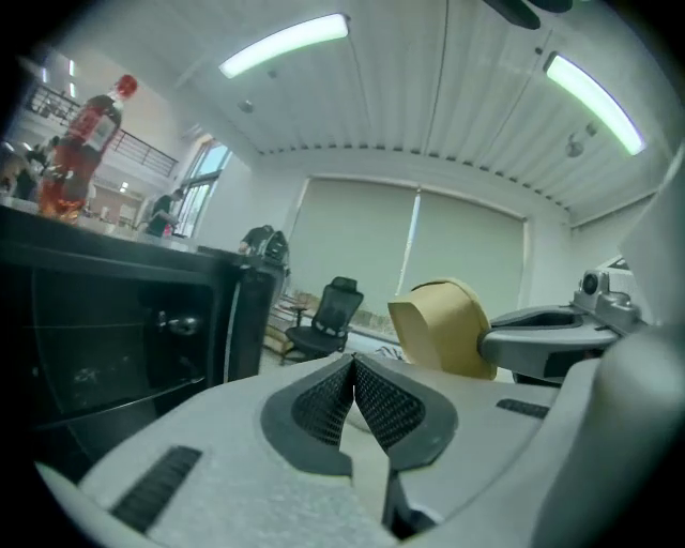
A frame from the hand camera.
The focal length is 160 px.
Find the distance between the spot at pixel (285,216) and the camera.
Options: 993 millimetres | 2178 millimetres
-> 2178 millimetres
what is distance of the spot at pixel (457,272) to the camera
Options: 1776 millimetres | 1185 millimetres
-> 1776 millimetres
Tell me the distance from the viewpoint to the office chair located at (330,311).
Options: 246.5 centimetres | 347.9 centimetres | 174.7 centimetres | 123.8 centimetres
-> 174.7 centimetres
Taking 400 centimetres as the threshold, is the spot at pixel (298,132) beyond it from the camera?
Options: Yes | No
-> No
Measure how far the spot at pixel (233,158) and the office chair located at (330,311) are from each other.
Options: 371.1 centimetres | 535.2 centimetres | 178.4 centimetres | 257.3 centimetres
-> 371.1 centimetres
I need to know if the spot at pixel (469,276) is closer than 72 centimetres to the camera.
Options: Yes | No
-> No
